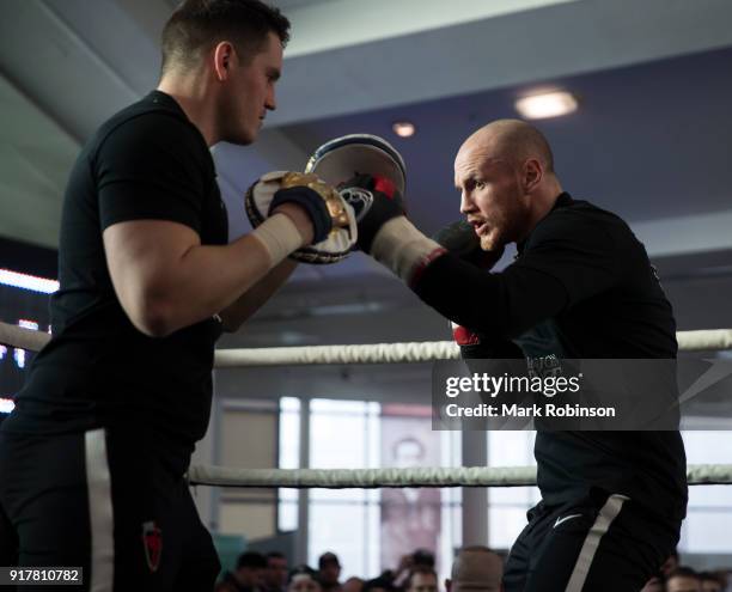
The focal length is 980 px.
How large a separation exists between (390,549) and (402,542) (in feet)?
0.67

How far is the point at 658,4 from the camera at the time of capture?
126 inches

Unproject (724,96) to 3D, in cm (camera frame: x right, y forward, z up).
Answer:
(161, 439, 90)

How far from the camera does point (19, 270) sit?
11.6 feet

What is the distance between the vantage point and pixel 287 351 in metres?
2.40

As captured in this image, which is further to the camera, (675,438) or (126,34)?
(126,34)

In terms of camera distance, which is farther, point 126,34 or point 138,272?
point 126,34

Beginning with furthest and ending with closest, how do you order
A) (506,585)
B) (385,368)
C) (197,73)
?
(385,368), (506,585), (197,73)

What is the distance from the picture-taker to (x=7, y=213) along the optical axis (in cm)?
475

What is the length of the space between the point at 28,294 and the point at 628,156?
322 centimetres

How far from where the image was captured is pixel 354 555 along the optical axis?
14.1 metres

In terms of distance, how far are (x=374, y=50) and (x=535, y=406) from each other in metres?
2.31

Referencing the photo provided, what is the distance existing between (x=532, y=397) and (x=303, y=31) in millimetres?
2431

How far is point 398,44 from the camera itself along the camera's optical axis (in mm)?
3561

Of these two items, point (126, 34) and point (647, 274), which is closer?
point (647, 274)

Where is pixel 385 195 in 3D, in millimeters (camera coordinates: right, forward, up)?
(30, 1504, 155)

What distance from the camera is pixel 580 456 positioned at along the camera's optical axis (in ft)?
4.90

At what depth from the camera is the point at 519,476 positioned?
82.6 inches

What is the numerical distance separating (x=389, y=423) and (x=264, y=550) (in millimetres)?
3734

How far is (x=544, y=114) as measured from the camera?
4.56 meters

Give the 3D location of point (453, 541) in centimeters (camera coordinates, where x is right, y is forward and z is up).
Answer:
(130, 1441, -361)

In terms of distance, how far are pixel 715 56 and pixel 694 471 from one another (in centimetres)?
252

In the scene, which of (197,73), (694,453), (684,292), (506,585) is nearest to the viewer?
(197,73)
